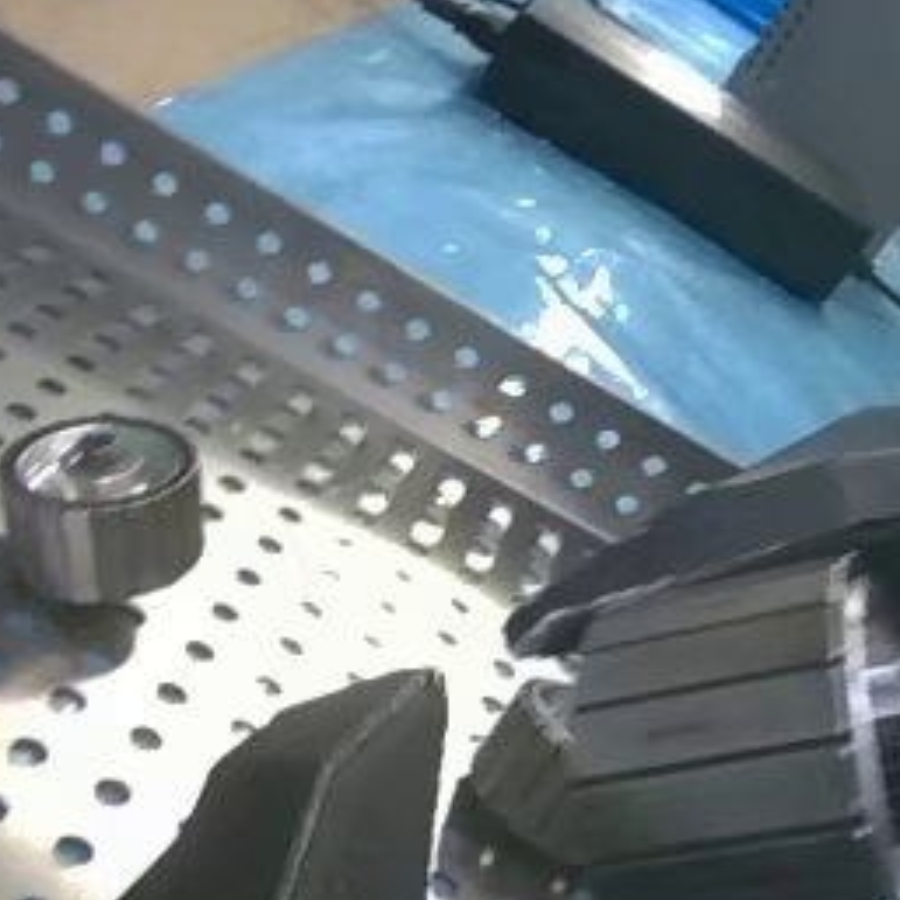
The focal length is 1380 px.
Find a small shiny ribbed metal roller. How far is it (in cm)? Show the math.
Position in the image: (106, 488)
Edges: (8, 523), (202, 496)
Apparent span = sqrt((202 - 8)^2 + (523 - 496)^2) = 196 px
Real span: about 3.4 cm
Distance = focal length * real span / apparent span = 1380 * 3.4 / 196 = 23.9 cm
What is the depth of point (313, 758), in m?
0.086
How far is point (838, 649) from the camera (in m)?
0.114
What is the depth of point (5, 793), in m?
0.216
